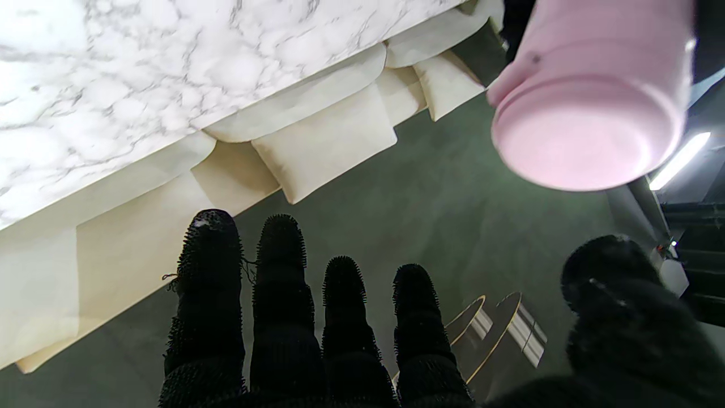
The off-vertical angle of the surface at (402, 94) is 4 deg.
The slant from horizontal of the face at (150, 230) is 88 deg.
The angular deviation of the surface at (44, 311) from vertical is 3 deg.
